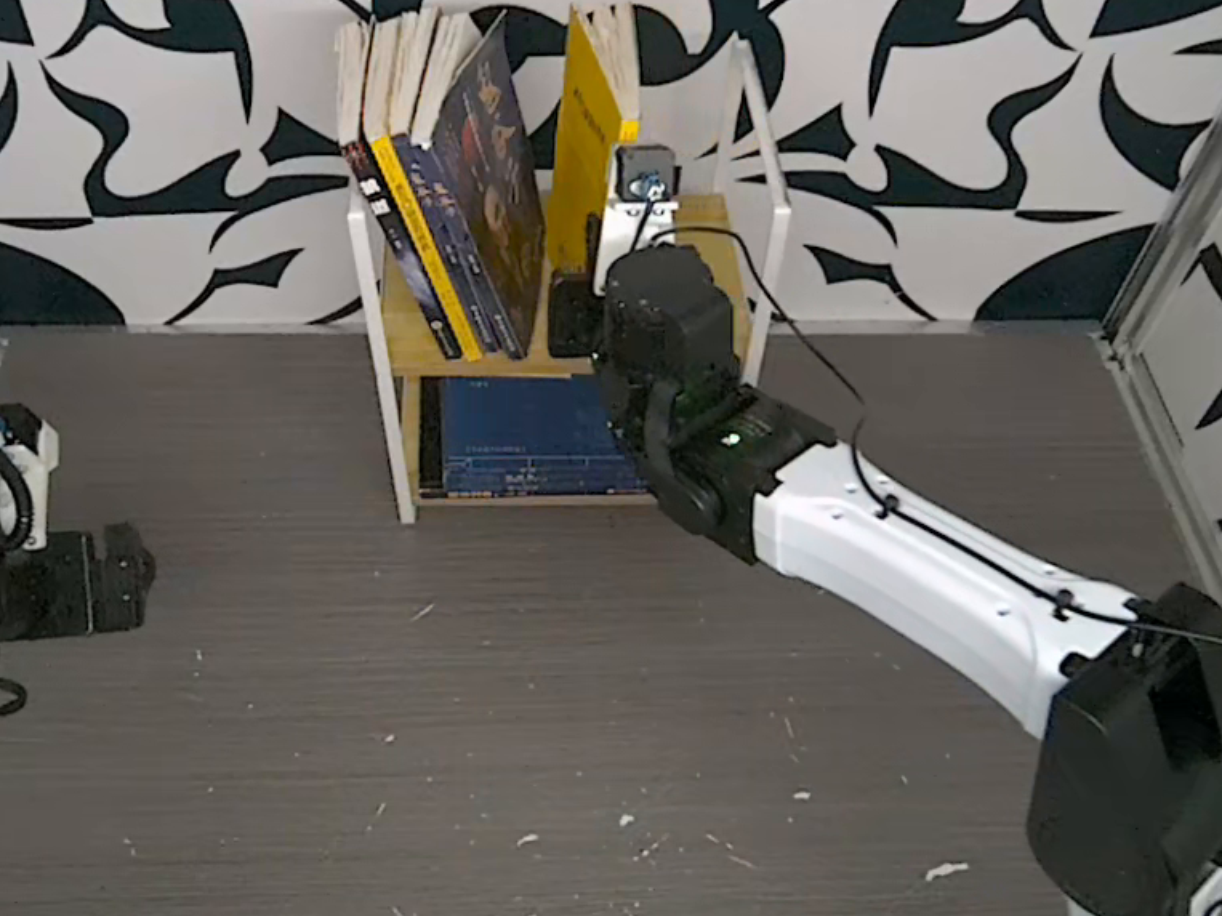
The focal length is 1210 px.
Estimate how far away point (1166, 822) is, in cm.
50.5
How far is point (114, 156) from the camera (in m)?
1.130
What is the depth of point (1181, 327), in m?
1.216
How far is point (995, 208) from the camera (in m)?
1.200
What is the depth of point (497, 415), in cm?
106.0
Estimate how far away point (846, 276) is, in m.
1.252
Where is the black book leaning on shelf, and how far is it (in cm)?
(389, 216), 82.5 cm
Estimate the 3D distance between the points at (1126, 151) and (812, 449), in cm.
70.9
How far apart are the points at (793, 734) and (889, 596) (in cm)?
40.9
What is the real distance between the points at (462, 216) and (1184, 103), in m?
0.709
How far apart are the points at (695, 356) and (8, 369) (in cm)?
84.8
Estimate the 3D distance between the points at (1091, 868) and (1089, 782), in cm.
5.5
